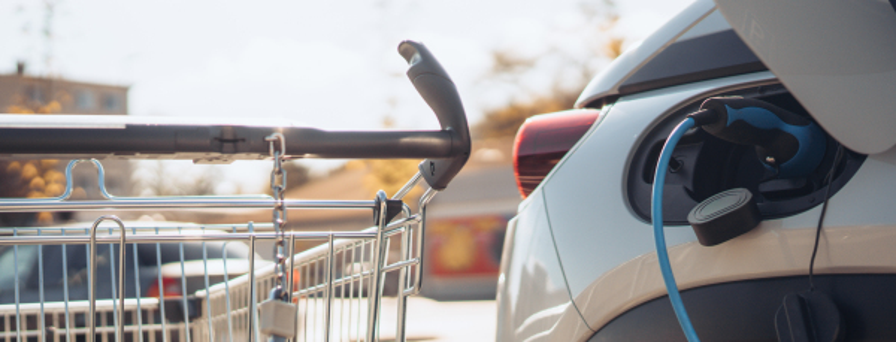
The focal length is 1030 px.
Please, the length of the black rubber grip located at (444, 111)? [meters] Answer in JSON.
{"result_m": 0.18}

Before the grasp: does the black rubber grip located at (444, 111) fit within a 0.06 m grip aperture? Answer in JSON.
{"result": true}

